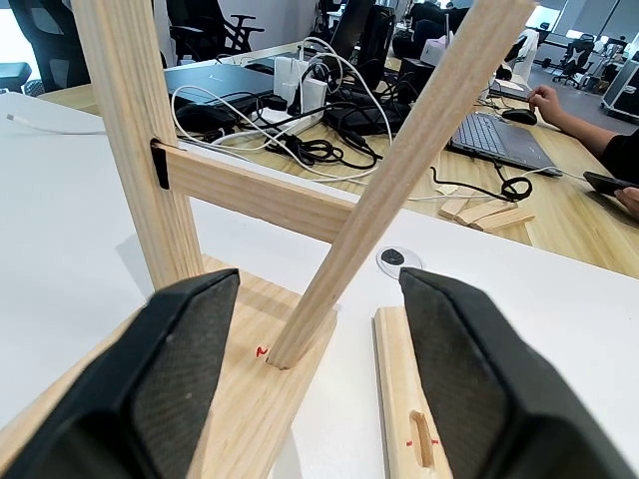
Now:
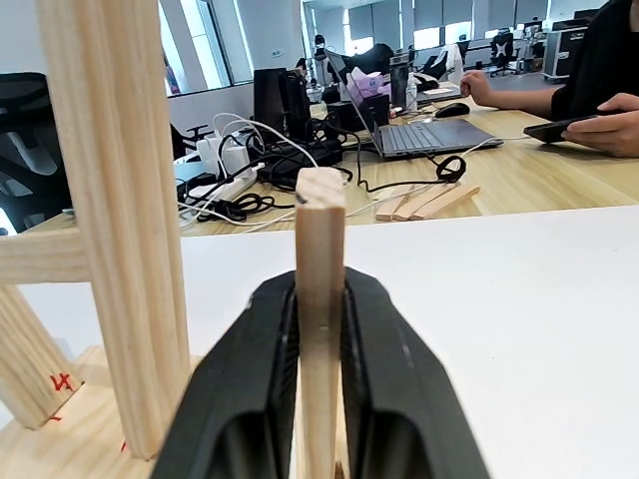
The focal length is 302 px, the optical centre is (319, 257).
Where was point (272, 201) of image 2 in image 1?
[341, 154]
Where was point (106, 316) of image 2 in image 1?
[332, 277]
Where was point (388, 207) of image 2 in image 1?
[452, 205]
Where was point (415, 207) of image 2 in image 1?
[477, 215]
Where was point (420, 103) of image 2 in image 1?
[491, 92]
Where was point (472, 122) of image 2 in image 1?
[537, 138]
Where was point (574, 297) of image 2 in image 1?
[591, 346]
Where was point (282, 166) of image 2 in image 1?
[352, 116]
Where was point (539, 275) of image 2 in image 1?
[569, 319]
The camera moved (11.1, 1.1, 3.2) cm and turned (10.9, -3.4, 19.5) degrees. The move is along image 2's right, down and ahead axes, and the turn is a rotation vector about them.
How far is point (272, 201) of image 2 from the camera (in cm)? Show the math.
In image 1: (341, 154)
Lens distortion: small
Without the rotation = (341, 154) rotated by (-10.9, 3.4, -19.5) degrees = (333, 209)
Disparity in x = 333 - 272 = 61 px
Pixels from centre = 333 - 319 = 14 px
Depth = (focal length * move right - pixels from centre * move ahead) / disparity = (302 * 11.1 - 14 * 3.2) / 61 = (3352.2 - 44.8) / 61 = 3307.4 / 61 = 54.2 cm
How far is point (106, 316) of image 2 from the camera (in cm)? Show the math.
In image 1: (332, 277)
Lens distortion: small
Without the rotation = (332, 277) rotated by (-10.9, 3.4, -19.5) degrees = (366, 326)
Disparity in x = 366 - 106 = 260 px
Pixels from centre = 366 - 319 = 47 px
Depth = (focal length * move right - pixels from centre * move ahead) / disparity = (302 * 11.1 - 47 * 3.2) / 260 = (3352.2 - 150.4) / 260 = 3201.8 / 260 = 12.3 cm
